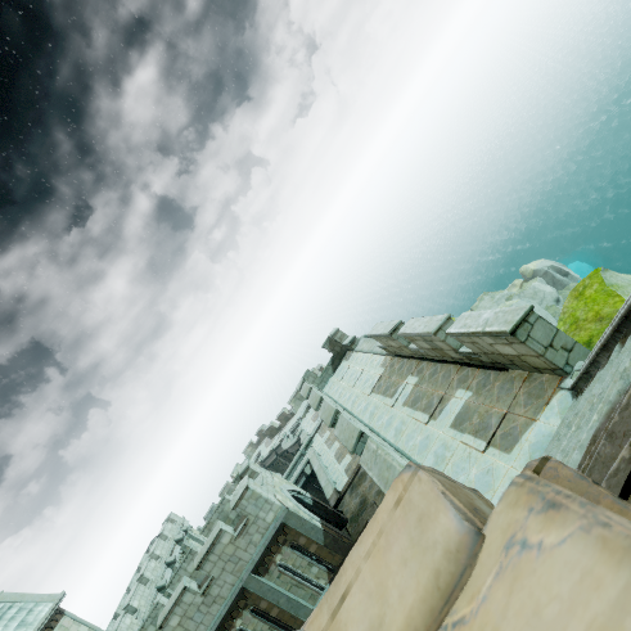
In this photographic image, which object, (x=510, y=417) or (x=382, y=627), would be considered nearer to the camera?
(x=382, y=627)

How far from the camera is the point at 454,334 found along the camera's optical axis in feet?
28.5

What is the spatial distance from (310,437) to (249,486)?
2046 centimetres

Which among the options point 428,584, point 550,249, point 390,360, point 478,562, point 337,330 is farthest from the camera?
point 550,249

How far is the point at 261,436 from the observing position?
59.2 metres

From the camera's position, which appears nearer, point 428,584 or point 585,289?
point 428,584

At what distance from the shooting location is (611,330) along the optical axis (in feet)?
14.3

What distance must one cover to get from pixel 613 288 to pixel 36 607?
29476mm

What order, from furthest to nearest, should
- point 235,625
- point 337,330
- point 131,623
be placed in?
point 131,623
point 337,330
point 235,625

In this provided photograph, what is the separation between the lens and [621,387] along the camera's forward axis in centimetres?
264

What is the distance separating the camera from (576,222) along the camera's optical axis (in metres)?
64.8

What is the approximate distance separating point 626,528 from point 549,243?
258 ft

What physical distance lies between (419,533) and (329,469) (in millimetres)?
30379

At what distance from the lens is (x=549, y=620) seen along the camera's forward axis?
46 cm

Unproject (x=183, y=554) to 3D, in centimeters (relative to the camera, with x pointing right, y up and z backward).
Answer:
(-1140, -2065, -3439)

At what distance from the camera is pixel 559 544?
507mm

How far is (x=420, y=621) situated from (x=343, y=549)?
66.3ft

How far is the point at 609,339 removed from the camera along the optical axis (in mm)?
4572

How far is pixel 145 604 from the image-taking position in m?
26.3

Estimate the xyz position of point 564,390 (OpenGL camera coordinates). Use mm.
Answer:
(4202, -1282, -6960)

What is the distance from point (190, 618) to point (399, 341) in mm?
15049

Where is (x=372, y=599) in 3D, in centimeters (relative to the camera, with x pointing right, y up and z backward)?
(11, -54, -76)

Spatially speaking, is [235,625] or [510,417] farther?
[235,625]
